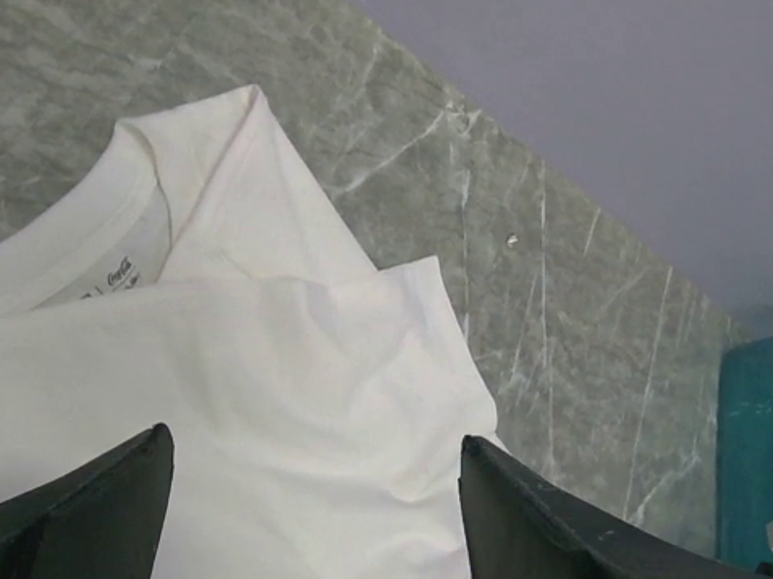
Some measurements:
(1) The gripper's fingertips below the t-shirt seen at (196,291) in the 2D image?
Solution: yes
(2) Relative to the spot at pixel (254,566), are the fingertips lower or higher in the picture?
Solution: higher
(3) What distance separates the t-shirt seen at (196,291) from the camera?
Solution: 32.5 centimetres
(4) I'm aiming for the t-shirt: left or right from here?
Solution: left
